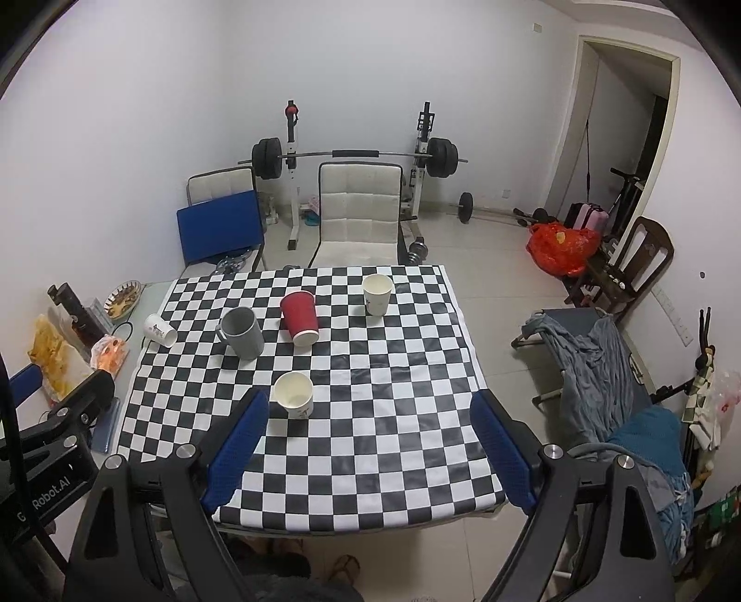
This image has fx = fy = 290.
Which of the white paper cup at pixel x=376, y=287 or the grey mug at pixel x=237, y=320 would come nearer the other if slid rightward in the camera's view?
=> the grey mug
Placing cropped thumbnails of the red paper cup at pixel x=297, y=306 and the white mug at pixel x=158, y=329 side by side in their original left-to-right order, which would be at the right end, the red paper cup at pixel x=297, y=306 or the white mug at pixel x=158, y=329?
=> the red paper cup
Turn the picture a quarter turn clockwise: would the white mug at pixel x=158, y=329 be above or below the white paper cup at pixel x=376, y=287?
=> above
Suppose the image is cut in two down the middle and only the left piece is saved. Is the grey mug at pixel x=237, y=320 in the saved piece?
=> yes
